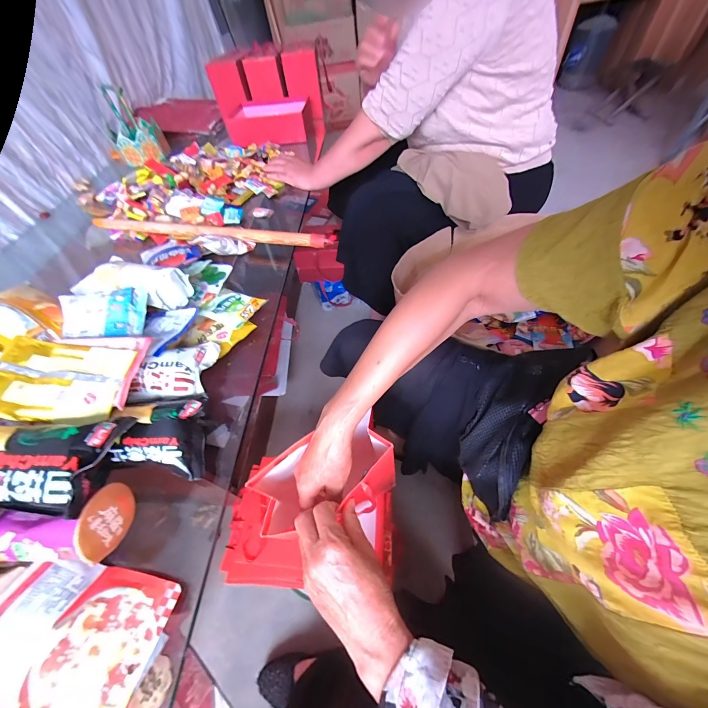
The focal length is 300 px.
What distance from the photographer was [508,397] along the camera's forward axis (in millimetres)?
416

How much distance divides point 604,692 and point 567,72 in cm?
290.7

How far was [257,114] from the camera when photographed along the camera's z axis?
3.643 ft

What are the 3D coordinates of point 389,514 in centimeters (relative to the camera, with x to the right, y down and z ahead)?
(6.8, 30.8, 57.6)

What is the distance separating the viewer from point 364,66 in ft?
2.161

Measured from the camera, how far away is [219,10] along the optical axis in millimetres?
1776

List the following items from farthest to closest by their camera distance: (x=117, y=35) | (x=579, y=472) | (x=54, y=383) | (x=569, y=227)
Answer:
1. (x=117, y=35)
2. (x=54, y=383)
3. (x=579, y=472)
4. (x=569, y=227)

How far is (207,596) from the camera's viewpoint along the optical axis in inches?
27.29

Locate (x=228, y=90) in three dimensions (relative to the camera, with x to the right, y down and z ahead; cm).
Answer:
(-46.0, -96.7, 110.1)

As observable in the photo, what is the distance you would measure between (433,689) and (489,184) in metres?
0.855

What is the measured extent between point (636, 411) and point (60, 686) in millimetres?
538

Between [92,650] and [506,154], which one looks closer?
[92,650]

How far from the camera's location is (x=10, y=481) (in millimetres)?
299

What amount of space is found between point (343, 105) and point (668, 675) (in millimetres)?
2816

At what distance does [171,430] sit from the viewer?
0.368 m

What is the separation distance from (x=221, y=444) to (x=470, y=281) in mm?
732

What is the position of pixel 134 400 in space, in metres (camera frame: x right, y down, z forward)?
(-0.307, 0.065, 0.420)

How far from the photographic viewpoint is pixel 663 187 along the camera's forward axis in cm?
18.1

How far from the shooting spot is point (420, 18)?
53.7 cm

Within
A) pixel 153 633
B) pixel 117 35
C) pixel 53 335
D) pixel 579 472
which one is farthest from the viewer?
pixel 117 35

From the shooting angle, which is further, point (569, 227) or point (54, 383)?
point (54, 383)

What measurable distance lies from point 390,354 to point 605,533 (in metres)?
0.239

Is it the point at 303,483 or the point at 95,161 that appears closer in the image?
the point at 303,483
